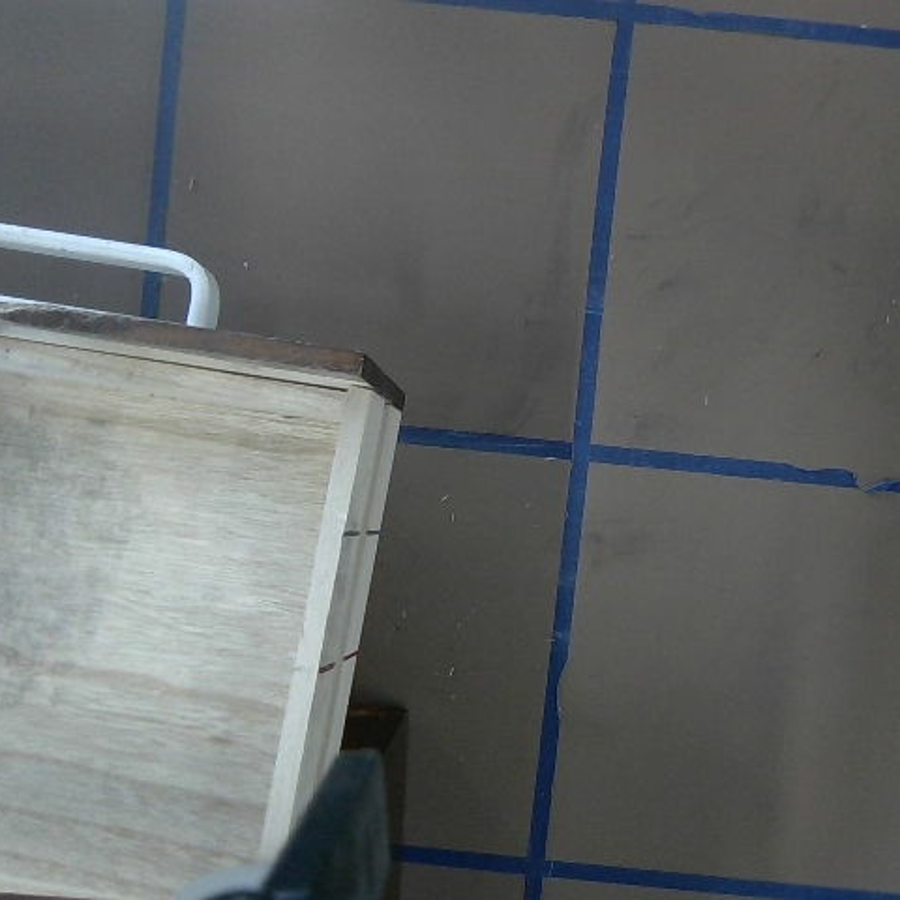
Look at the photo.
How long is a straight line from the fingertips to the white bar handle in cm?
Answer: Roughly 35.5 centimetres.
